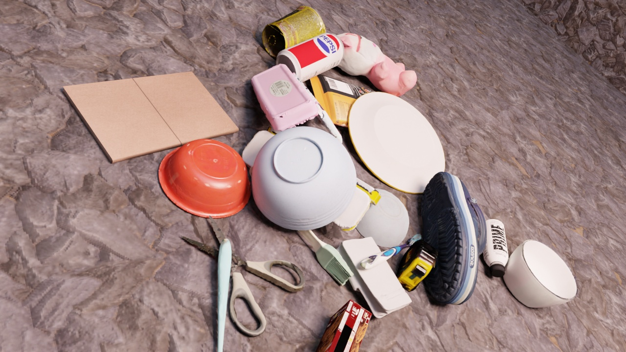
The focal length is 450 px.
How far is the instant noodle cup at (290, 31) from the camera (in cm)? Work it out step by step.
Edge pixels: (263, 45), (320, 16)
Real size ≈ 13.4 cm
Apparent size = √((320 − 263)² + (45 − 16)²) = 64 px
Depth = focal length × real size / apparent size = 450 × 13.4 / 64 = 94.2 cm
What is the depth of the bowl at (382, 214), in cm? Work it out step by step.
Edge pixels: (399, 199), (375, 243)
Real size ≈ 8.0 cm
Apparent size = √((399 − 375)² + (243 − 199)²) = 50 px
Depth = focal length × real size / apparent size = 450 × 8.0 / 50 = 72.0 cm
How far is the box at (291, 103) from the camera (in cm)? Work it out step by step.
Edge pixels: (279, 64), (341, 142)
Real size ≈ 17.1 cm
Apparent size = √((341 − 279)² + (142 − 64)²) = 100 px
Depth = focal length × real size / apparent size = 450 × 17.1 / 100 = 77.0 cm
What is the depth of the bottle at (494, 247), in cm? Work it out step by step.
Edge pixels: (499, 220), (494, 276)
Real size ≈ 10.1 cm
Apparent size = √((499 − 494)² + (276 − 220)²) = 56 px
Depth = focal length × real size / apparent size = 450 × 10.1 / 56 = 81.2 cm
